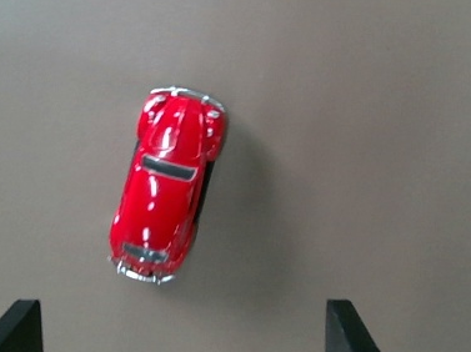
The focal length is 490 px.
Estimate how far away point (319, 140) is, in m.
0.288
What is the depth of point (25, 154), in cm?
28.7
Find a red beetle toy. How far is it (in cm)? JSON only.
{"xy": [181, 121], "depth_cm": 25.8}
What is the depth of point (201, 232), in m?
0.294
